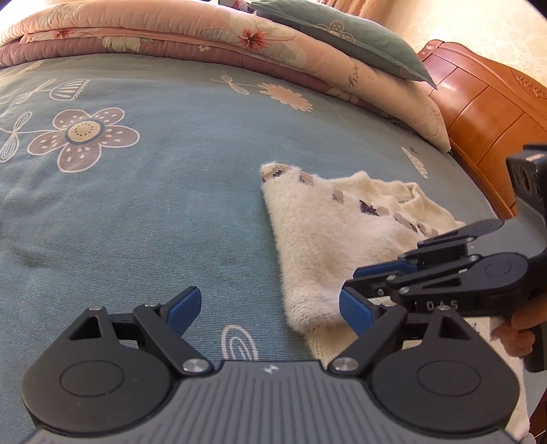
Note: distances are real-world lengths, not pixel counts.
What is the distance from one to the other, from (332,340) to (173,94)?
1.520 ft

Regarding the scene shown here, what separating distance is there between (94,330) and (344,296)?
122 mm

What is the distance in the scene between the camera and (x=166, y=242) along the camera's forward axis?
214 mm

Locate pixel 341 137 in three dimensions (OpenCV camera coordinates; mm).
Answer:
(153, -204, 514)

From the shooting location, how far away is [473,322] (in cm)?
27.3

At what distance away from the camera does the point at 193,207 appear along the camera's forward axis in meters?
0.251

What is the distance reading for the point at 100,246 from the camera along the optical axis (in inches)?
7.39

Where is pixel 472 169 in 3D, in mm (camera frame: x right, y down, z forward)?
(878, -269, 829)

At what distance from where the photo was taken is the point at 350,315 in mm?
124

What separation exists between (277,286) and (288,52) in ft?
2.175

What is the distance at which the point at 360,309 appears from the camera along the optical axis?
112mm

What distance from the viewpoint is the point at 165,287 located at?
7.43 inches

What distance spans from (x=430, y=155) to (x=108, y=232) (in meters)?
0.941

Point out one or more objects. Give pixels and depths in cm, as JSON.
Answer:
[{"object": "teal pillow", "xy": [345, 37], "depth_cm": 64.3}, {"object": "folded pink quilt", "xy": [190, 37], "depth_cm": 53.5}]

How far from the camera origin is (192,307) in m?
0.127

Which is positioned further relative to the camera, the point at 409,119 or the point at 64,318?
the point at 409,119

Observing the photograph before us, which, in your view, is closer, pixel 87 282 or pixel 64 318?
pixel 64 318
